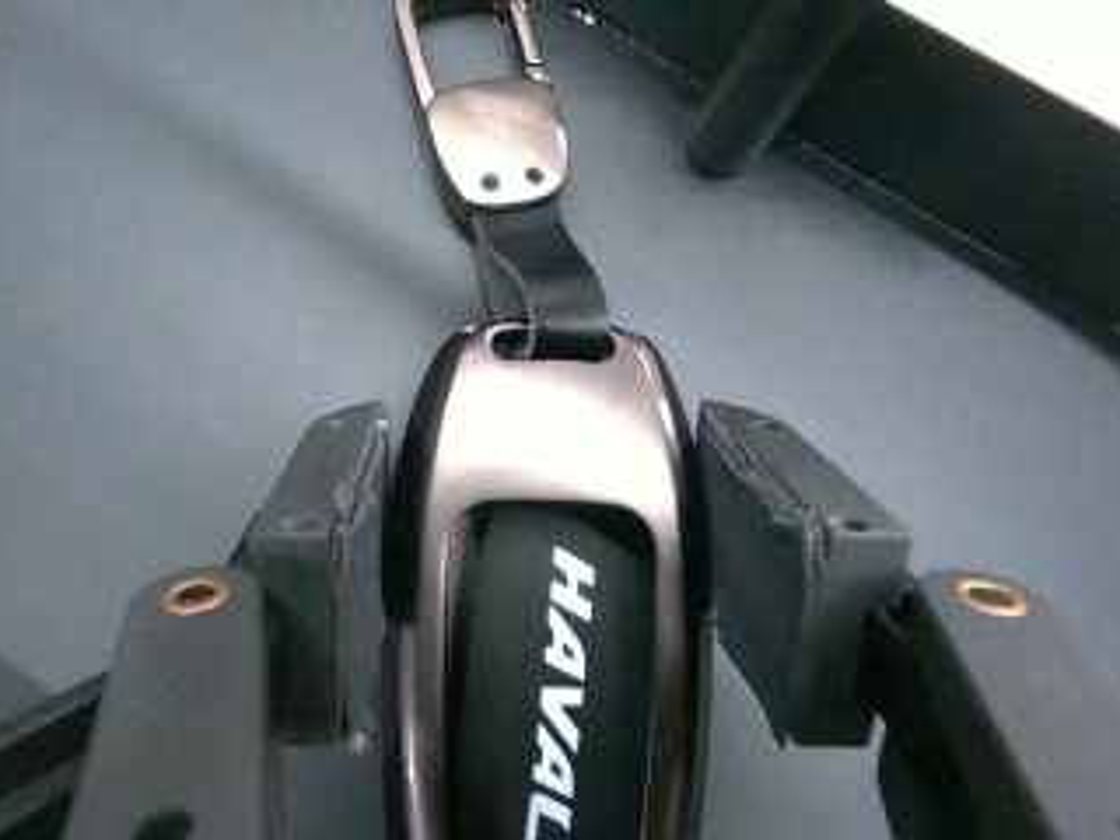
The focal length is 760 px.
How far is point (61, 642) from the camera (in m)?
0.11
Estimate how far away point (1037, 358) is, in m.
0.12
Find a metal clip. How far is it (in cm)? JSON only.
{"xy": [498, 134], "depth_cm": 11.5}
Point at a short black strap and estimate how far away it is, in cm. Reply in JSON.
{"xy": [537, 281], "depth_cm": 9.2}
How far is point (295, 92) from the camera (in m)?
0.12
